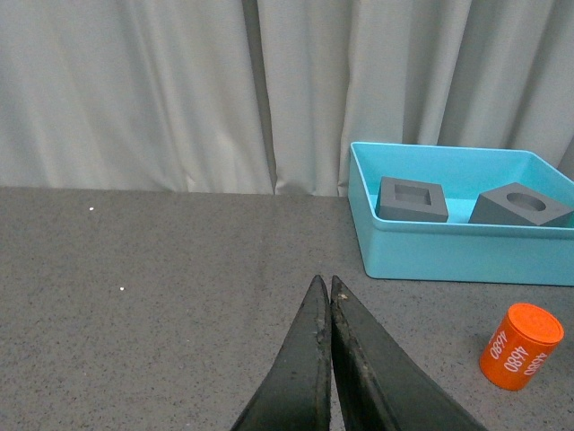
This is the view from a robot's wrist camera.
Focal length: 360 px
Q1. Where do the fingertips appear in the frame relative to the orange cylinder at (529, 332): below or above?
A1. above

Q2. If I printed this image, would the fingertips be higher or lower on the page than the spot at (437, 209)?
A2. lower

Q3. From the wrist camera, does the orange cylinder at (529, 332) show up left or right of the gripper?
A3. right

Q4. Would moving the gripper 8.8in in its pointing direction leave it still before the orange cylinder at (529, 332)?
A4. no

